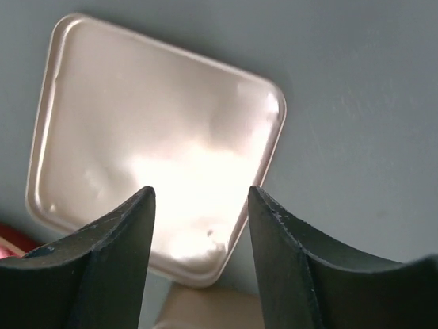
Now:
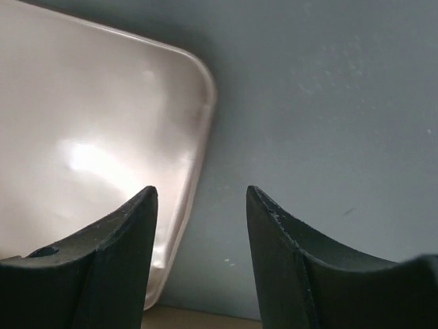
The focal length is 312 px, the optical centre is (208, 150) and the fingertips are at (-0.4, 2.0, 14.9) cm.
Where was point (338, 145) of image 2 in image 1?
[374, 158]
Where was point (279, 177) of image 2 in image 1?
[326, 179]
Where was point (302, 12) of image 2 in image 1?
[351, 59]
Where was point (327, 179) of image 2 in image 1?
[364, 185]
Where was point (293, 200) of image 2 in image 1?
[336, 200]
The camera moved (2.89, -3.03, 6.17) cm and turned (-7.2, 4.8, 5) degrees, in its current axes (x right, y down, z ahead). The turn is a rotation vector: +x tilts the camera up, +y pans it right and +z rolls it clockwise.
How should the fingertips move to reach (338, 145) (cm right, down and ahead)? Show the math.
Same point in image 1: (374, 158)
Lens distortion: small
Corrected for the turn = (374, 158) rotated by (7.2, -4.8, -5) degrees = (341, 106)
Shift in y = 106 - 145 = -39 px
Pixels from centre = 106 - 150 = -44 px
Depth = (focal length * move down - pixels from centre * move ahead) / shift = (312 * (-3.03) - (-44) * 6.17) / (-39) = (-945.36 - (-271.48)) / (-39) = -673.88 / (-39) = 17.3 cm
Right of the camera = (x - centre x) * depth / focal length = (338 - 208) * 17.3 / 312 = 7.2 cm
Down from the camera = (y - centre y) * depth / focal length = (145 - 150) * 17.3 / 312 = -0.3 cm
Offset = (right, down, depth) - fingertips = (7.2, -0.3, 17.3) - (-0.4, 2.0, 14.9) = (7.6, -2.3, 2.4) cm
Between the fingers? no
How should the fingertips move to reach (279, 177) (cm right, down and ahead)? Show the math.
Same point in image 1: (326, 179)
Lens distortion: small
Corrected for the turn = (326, 179) rotated by (7.2, -4.8, -5) degrees = (297, 131)
Shift in y = 131 - 177 = -46 px
Pixels from centre = 131 - 150 = -19 px
Depth = (focal length * move down - pixels from centre * move ahead) / shift = (312 * (-3.03) - (-19) * 6.17) / (-46) = (-945.36 - (-117.23)) / (-46) = -828.13 / (-46) = 18.0 cm
Right of the camera = (x - centre x) * depth / focal length = (279 - 208) * 18.0 / 312 = 4.1 cm
Down from the camera = (y - centre y) * depth / focal length = (177 - 150) * 18.0 / 312 = 1.6 cm
Offset = (right, down, depth) - fingertips = (4.1, 1.6, 18.0) - (-0.4, 2.0, 14.9) = (4.5, -0.4, 3.1) cm
Between the fingers? no
